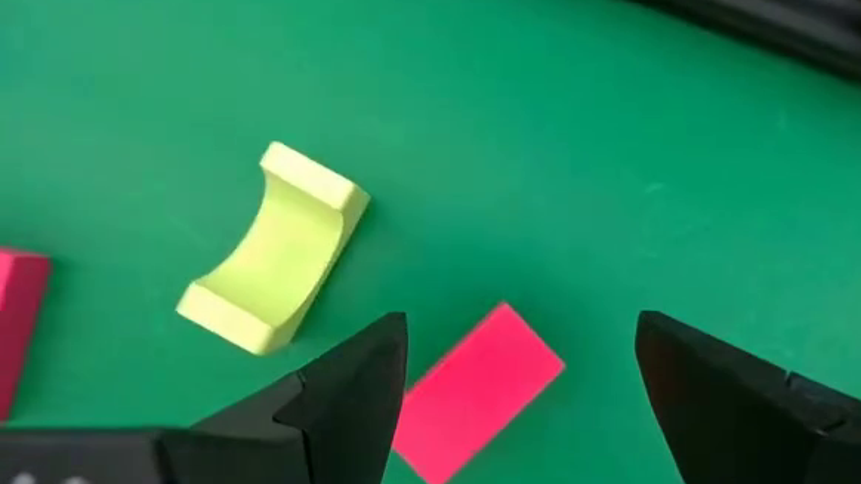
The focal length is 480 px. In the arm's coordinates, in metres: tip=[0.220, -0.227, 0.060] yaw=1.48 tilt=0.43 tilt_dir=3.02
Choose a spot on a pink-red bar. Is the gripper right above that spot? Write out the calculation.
Pink-red bar: at (477, 394)
Going straight down, the gripper lands at: (504, 314)
Offset right in the picture ≈ -0.009 m
Offset up in the picture ≈ -0.026 m
Picture right, in the arm's axes = (cos(yaw), sin(yaw)) = (cos(1.48), sin(1.48)) = (0.091, 0.996)
Picture up, in the arm's axes = (-sin(yaw), cos(yaw)) = (-0.996, 0.091)
Move = offset right × picture right + offset up × picture up = -0.009 × (0.091, 0.996) + (-0.026) × (-0.996, 0.091) = (0.025, -0.011) m
Goal = tip + move = (0.220, -0.227) + (0.025, -0.011) = (0.245, -0.238) m
Length of the move = √(0.025² + (-0.011)²) = 0.027 m
Lined up (within 0.02 m)? 0.027 ≥ 0.02, so no
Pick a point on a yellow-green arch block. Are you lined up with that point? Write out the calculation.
Yellow-green arch block: at (277, 249)
Going straight down, the gripper lands at: (504, 314)
Offset right in the picture ≈ -0.074 m
Offset up in the picture ≈ 0.020 m
Picture right, in the arm's axes = (cos(yaw), sin(yaw)) = (cos(1.48), sin(1.48)) = (0.091, 0.996)
Picture up, in the arm's axes = (-sin(yaw), cos(yaw)) = (-0.996, 0.091)
Move = offset right × picture right + offset up × picture up = -0.074 × (0.091, 0.996) + 0.020 × (-0.996, 0.091) = (-0.027, -0.072) m
Goal = tip + move = (0.220, -0.227) + (-0.027, -0.072) = (0.193, -0.299) m
Length of the move = √((-0.027)² + (-0.072)²) = 0.077 m
Lined up (within 0.02 m)? 0.077 ≥ 0.02, so no
